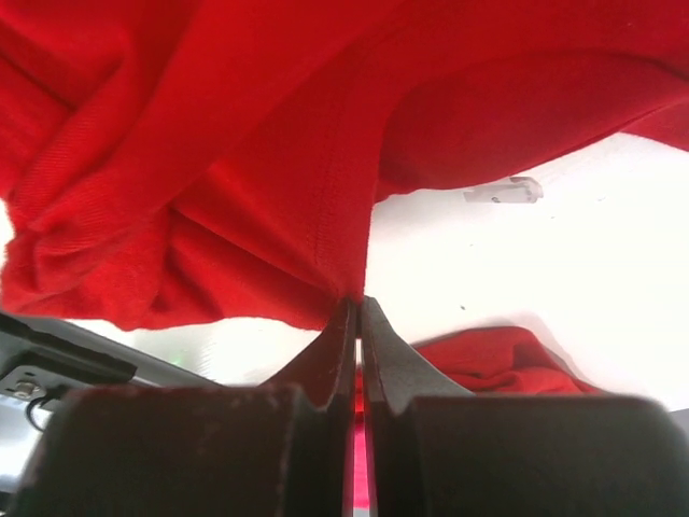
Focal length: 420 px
direct distance the surface at (x=536, y=120)–the surface at (x=635, y=128) (centimeters): 3
direct distance the surface at (x=433, y=153)–the surface at (x=643, y=100) (centimeters): 6
direct distance the surface at (x=478, y=284)–the surface at (x=463, y=369) (centimeters): 5
farther one between the surface at (x=478, y=284) and the surface at (x=643, y=100): surface at (x=478, y=284)
measured depth of the surface at (x=536, y=120) (centimeters): 13
closer one (the surface at (x=433, y=153), the surface at (x=537, y=228)): surface at (x=433, y=153)
the surface at (x=635, y=128) camera distance (centimeters): 13
